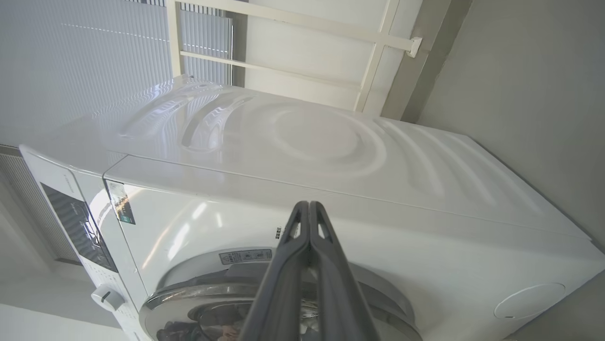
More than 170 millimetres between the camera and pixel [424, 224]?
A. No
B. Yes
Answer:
B
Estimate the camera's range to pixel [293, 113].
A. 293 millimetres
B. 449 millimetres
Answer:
B
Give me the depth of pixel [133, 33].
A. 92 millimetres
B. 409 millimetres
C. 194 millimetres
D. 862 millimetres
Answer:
D
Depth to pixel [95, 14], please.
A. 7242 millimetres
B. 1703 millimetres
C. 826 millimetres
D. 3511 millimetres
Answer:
C
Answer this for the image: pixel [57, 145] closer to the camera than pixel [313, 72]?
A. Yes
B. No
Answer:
A
